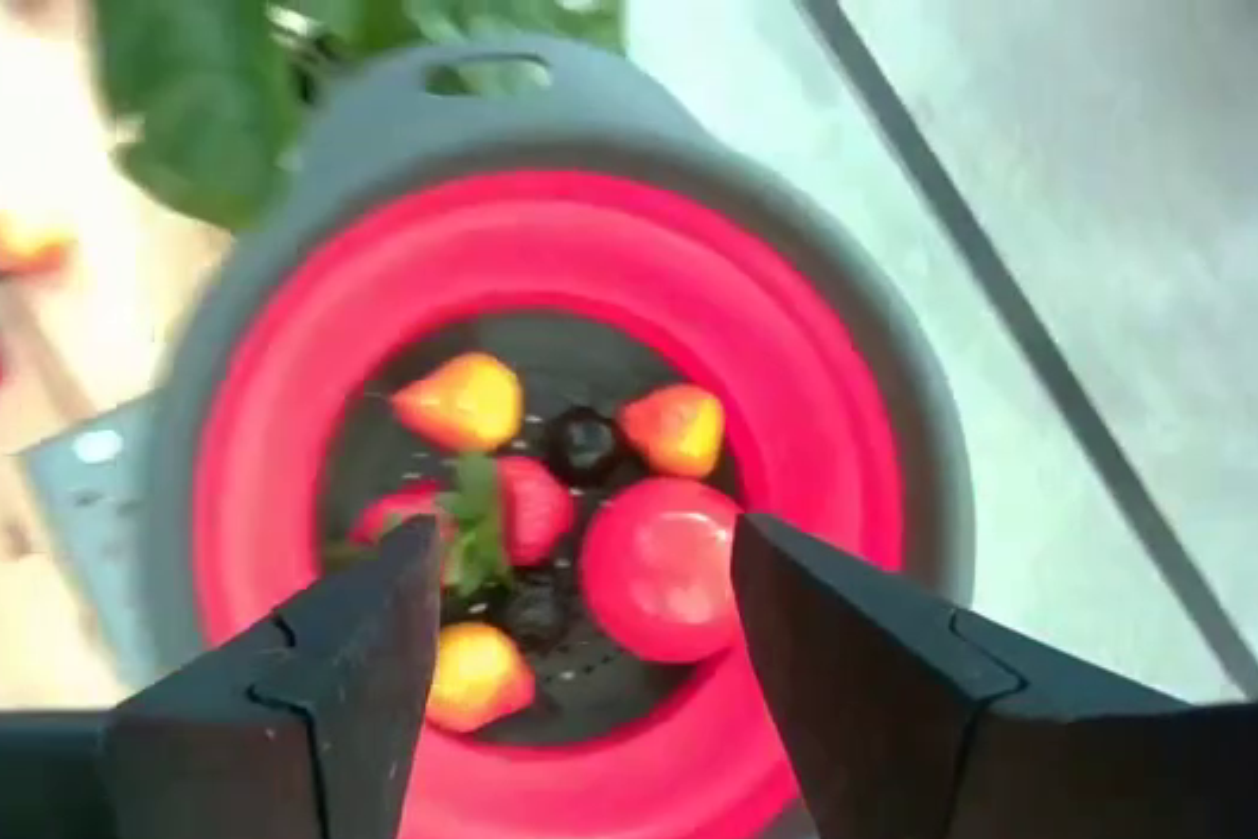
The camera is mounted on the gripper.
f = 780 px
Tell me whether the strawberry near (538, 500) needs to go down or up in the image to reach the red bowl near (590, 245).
Up.
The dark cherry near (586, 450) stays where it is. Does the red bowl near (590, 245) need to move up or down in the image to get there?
Down.
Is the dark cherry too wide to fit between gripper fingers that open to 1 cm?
Yes.
